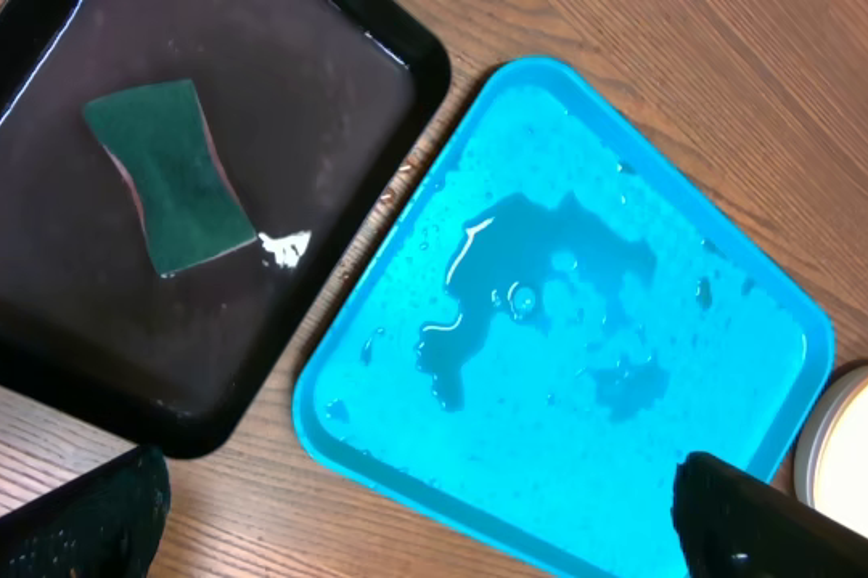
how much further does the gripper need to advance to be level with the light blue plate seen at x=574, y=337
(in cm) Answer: 26.2cm
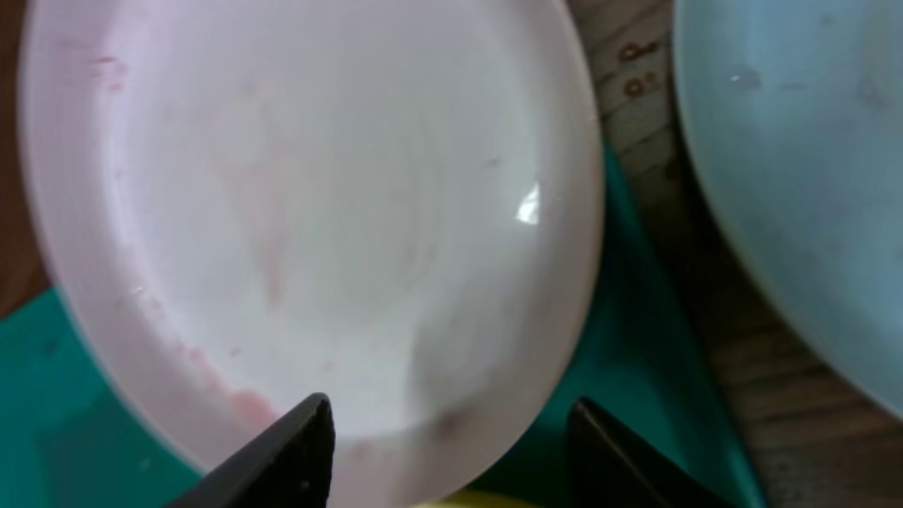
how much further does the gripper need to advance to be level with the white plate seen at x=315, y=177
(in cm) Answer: 7.2cm
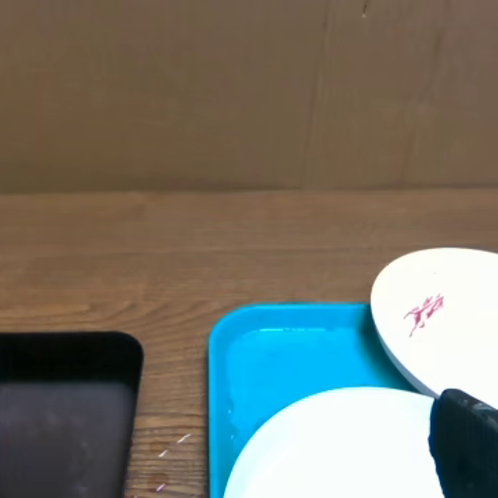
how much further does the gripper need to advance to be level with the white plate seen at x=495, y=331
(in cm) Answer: 21.5cm
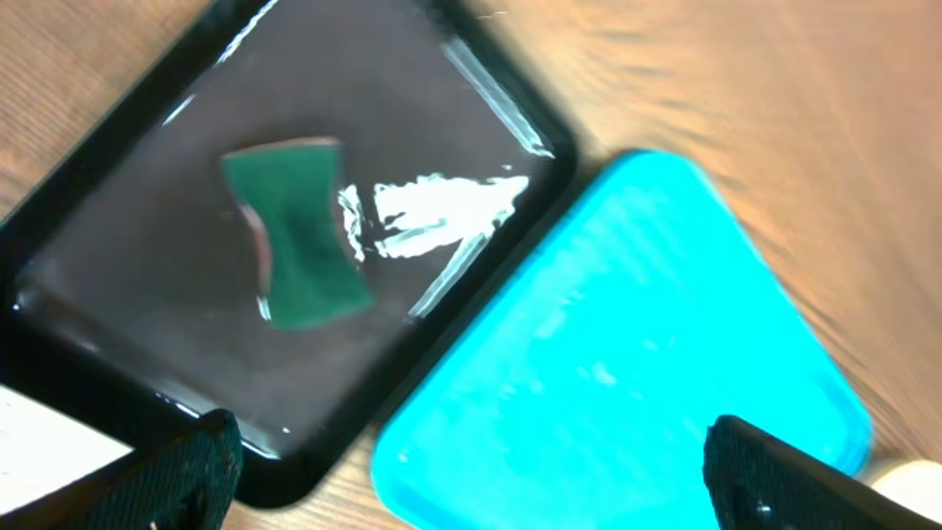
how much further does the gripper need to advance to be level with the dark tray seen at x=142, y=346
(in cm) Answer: 13.5cm
